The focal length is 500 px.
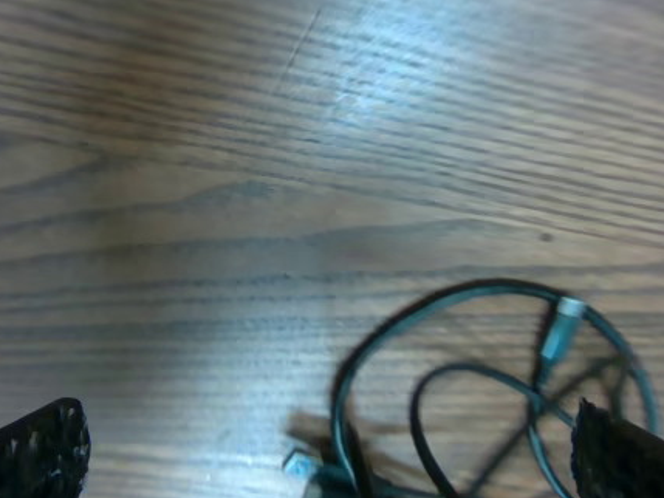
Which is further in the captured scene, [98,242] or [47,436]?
[98,242]

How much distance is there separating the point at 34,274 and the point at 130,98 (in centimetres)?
7.2

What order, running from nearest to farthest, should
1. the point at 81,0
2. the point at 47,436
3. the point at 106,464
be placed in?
the point at 47,436 < the point at 81,0 < the point at 106,464

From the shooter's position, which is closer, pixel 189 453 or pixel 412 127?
pixel 412 127

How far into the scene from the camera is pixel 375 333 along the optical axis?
201 millimetres

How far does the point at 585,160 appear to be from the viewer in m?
0.185

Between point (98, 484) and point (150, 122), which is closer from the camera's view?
point (150, 122)

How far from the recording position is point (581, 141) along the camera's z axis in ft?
0.597

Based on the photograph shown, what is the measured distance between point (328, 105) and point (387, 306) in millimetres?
80

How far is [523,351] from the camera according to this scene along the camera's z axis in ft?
0.698

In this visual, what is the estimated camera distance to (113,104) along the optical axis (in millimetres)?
161

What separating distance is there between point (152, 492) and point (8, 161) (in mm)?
147

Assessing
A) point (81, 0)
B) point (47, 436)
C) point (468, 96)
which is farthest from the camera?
point (468, 96)

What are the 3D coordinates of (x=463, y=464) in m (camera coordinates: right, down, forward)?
(0.061, 0.101, 0.232)

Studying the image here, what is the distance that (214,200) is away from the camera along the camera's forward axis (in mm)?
175

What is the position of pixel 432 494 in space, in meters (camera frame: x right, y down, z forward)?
(0.048, 0.117, 0.236)

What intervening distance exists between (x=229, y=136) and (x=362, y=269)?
0.223 ft

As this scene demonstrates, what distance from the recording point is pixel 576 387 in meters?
0.223

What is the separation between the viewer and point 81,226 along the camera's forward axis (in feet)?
0.569

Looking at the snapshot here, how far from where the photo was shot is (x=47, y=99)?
158mm

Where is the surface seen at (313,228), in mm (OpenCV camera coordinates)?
(-7, -8, 183)

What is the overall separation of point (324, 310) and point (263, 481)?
89mm

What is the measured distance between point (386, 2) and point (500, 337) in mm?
136
